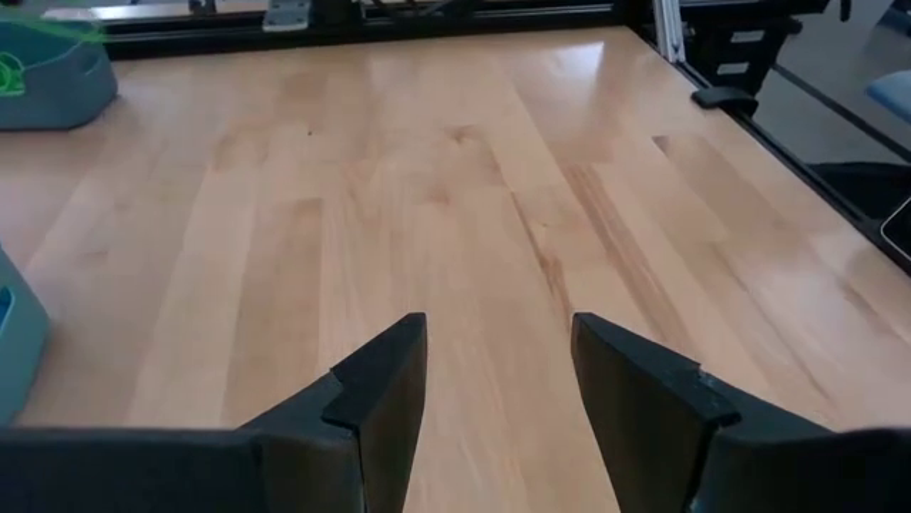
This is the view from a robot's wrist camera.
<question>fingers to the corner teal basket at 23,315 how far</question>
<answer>About 26.6 cm straight-line.</answer>
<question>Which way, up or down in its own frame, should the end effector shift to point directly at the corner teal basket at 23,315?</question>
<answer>It's down.</answer>
